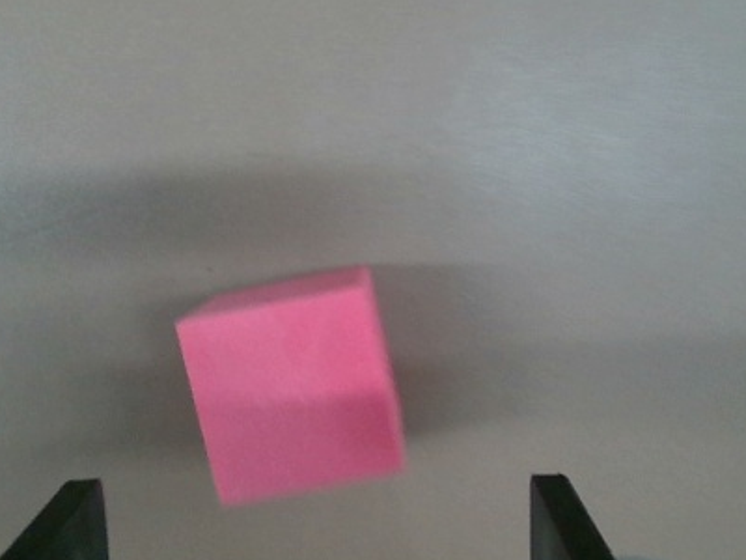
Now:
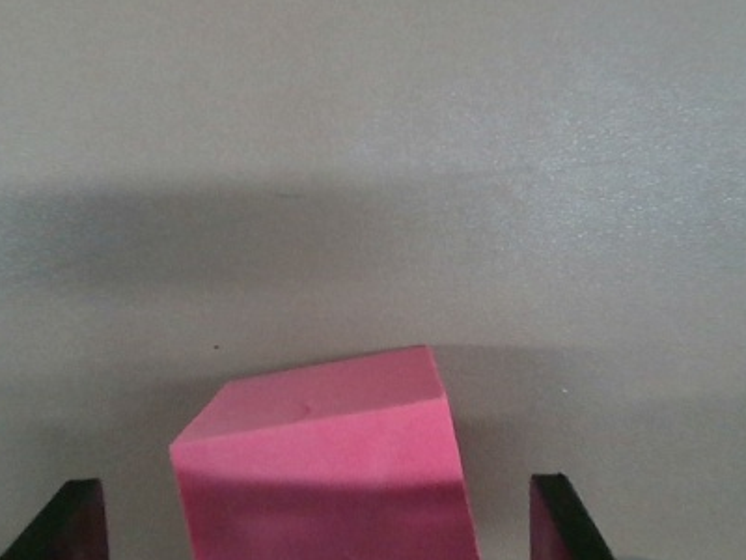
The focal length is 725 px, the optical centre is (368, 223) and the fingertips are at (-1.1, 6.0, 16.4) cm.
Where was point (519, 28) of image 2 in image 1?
[430, 25]
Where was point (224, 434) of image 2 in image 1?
[212, 317]
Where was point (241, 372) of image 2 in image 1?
[227, 287]
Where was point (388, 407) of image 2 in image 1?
[324, 295]
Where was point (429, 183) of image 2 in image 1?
[364, 143]
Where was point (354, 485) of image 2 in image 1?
[303, 348]
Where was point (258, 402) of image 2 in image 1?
[236, 300]
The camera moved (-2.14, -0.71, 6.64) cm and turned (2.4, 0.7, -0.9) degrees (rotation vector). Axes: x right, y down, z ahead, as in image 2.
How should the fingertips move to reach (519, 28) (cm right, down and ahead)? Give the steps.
In image 1: (430, 25)
Lens distortion: small
Without the rotation = (430, 25) rotated by (-2.4, -0.7, 0.9) degrees = (423, 58)
Disparity in x = 423 - 519 = -96 px
Pixels from centre = 423 - 368 = 55 px
Depth = (focal length · move right - pixels from centre · move ahead) / disparity = (725 · (-2.14) - 55 · 6.64) / (-96) = (-1551.5 - 365.2) / (-96) = -1916.7 / (-96) = 20.0 cm
Right of the camera = (x - centre x) · depth / focal length = (519 - 368) · 20.0 / 725 = 4.2 cm
Down from the camera = (y - centre y) · depth / focal length = (28 - 223) · 20.0 / 725 = -5.4 cm
Offset = (right, down, depth) - fingertips = (4.2, -5.4, 20.0) - (-1.1, 6.0, 16.4) = (5.3, -11.4, 3.6) cm
Between the fingers? no
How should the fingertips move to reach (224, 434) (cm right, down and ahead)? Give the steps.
In image 1: (212, 317)
Lens distortion: small
Without the rotation = (212, 317) rotated by (-2.4, -0.7, 0.9) degrees = (200, 346)
Disparity in y = 346 - 434 = -88 px
Pixels from centre = 346 - 223 = 123 px
Depth = (focal length · move down - pixels from centre · move ahead) / disparity = (725 · (-0.71) - 123 · 6.64) / (-88) = (-514.75 - 816.72) / (-88) = -1331.47 / (-88) = 15.1 cm
Right of the camera = (x - centre x) · depth / focal length = (224 - 368) · 15.1 / 725 = -3.0 cm
Down from the camera = (y - centre y) · depth / focal length = (434 - 223) · 15.1 / 725 = 4.4 cm
Offset = (right, down, depth) - fingertips = (-3.0, 4.4, 15.1) - (-1.1, 6.0, 16.4) = (-1.9, -1.6, -1.3) cm
Between the fingers? maybe
